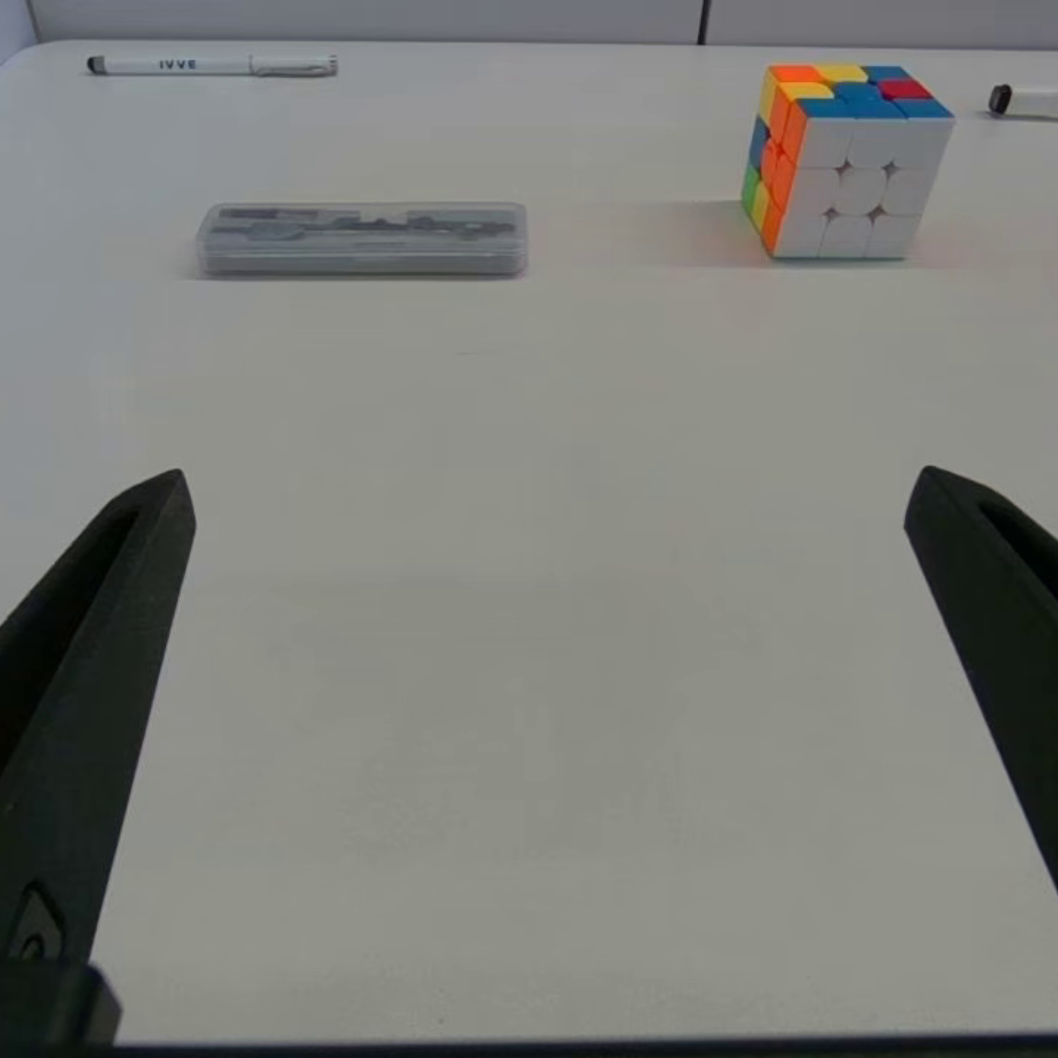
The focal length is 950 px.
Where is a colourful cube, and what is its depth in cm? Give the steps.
Pixel: (853, 130)
Edges: (747, 161), (941, 161)
Size in pixels = 941 − 747 = 194 px
Real size ≈ 7.3 cm
Depth = focal length × real size / size in pixels = 950 × 7.3 / 194 = 35.7 cm
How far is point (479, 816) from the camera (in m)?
0.19
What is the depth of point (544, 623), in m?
0.23
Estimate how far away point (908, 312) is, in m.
0.34
